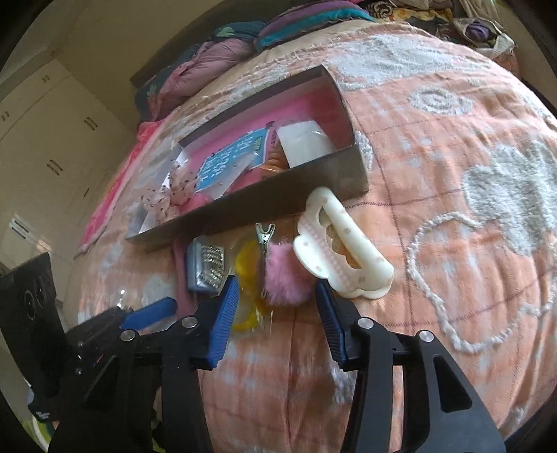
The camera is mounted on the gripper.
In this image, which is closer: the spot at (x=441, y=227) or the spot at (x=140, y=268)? Closer: the spot at (x=441, y=227)
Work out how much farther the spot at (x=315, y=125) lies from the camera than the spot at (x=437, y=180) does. Just about 5.4 centimetres.
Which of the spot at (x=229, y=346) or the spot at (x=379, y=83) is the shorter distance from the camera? The spot at (x=229, y=346), by the look of it.
